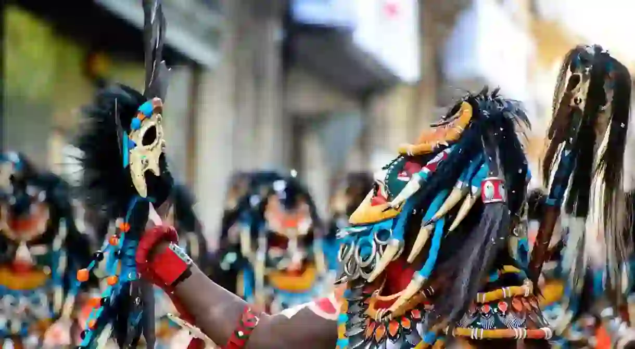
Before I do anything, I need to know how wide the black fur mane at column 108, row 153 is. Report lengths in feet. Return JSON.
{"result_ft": 0.5}
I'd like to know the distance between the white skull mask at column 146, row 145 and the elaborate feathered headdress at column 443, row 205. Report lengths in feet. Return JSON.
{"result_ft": 1.7}
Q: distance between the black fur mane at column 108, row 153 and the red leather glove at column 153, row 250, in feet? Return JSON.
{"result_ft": 0.6}
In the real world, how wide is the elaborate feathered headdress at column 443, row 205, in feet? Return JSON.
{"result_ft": 0.9}
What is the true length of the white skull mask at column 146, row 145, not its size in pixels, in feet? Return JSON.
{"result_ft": 0.6}
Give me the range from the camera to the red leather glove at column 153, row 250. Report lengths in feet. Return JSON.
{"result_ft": 6.0}
